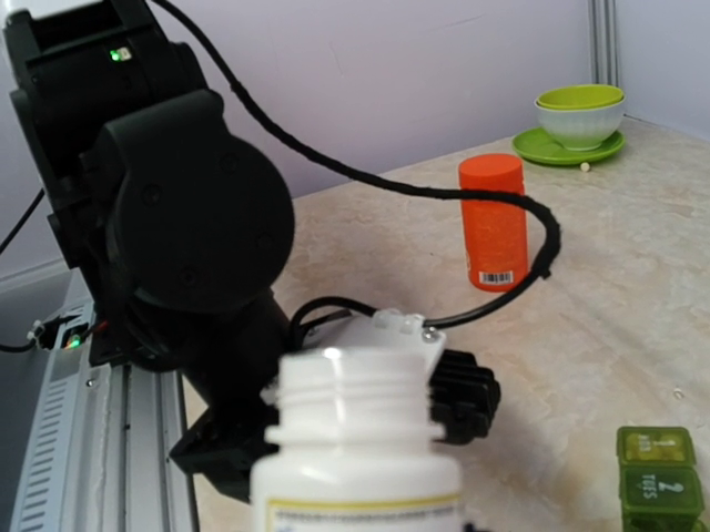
From the camera's viewpoint, the closer of pixel <46, 374> and pixel <203, 357> is pixel <203, 357>.
The Euclidean distance from pixel <80, 194> to pixel <563, 41> measures 33.1 inches.
Pixel <125, 122> appears at a camera distance of 6.3 inches.
The range offset of pixel <563, 41> beyond pixel <422, 235> is 10.0 inches.
From where the picture was taken, pixel <80, 194> is about 8.9 inches away.
A string stretched from pixel <203, 357> to pixel <125, 122> would measure 4.4 inches.
